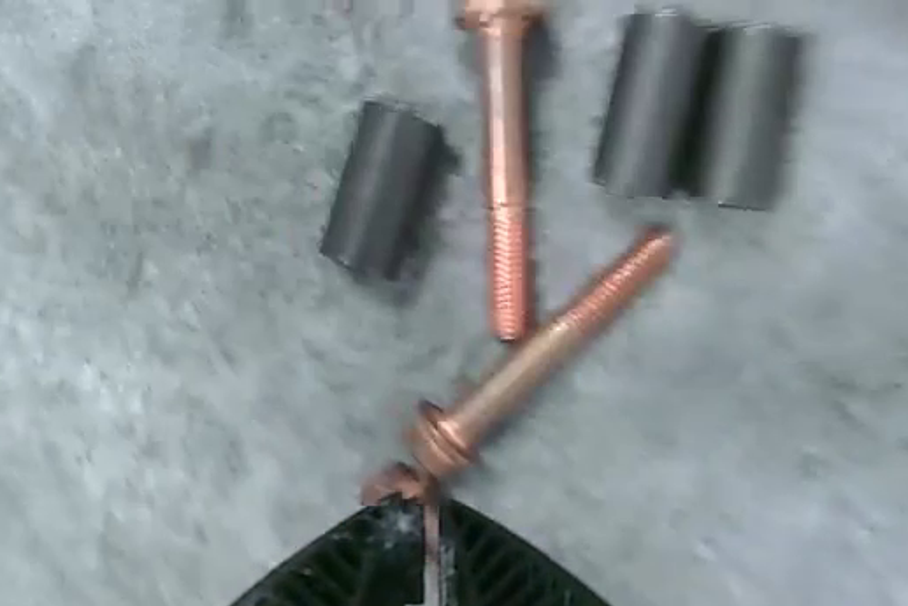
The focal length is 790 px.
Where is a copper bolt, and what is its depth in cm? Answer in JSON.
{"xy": [445, 438], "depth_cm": 17.9}
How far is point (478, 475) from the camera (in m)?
0.192
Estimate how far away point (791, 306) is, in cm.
17.5
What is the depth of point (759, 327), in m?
0.177
